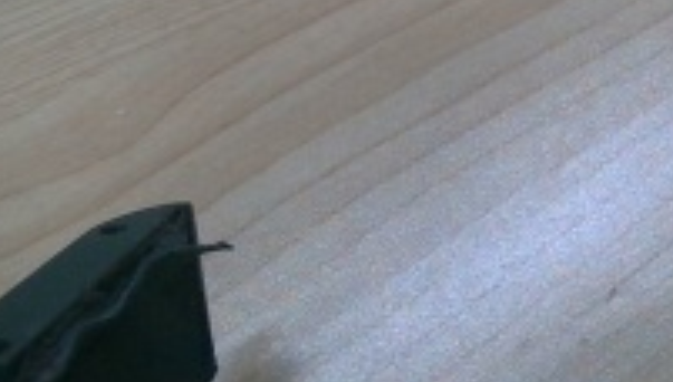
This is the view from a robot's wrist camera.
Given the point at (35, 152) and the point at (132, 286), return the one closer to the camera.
the point at (132, 286)
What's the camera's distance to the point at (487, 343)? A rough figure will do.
approximately 4 in
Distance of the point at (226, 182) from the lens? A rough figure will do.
approximately 5 in
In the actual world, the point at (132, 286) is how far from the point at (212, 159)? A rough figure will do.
approximately 2 in
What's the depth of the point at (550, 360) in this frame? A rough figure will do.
approximately 4 in
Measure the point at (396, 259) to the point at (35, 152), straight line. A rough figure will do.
approximately 3 in
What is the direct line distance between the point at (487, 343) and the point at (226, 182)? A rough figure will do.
approximately 2 in
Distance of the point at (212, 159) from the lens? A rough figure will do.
approximately 5 in
